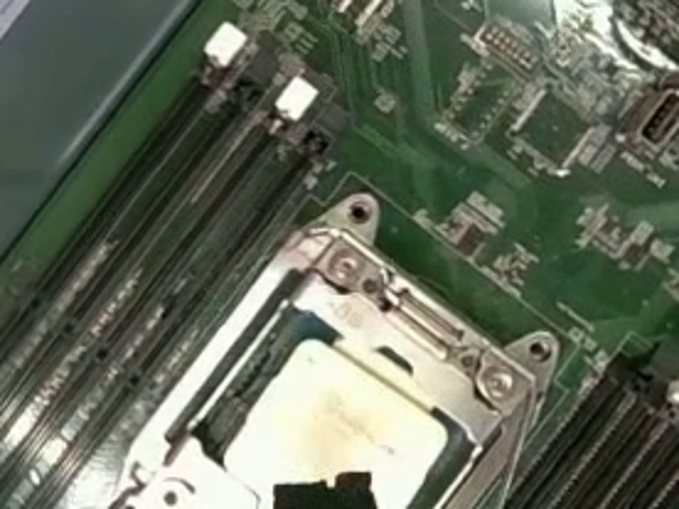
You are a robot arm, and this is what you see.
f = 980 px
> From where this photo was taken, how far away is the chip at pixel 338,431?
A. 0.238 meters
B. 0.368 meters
A. 0.238 meters
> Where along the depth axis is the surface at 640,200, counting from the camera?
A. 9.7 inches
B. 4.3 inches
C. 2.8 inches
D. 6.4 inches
A. 9.7 inches
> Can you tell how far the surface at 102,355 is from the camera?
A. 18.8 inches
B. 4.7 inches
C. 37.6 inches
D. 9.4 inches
D. 9.4 inches
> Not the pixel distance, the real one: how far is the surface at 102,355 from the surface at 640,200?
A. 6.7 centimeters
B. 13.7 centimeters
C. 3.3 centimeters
B. 13.7 centimeters
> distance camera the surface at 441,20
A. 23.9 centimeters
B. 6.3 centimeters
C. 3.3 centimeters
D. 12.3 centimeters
A. 23.9 centimeters
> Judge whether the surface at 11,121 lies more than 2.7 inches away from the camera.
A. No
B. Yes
B. Yes
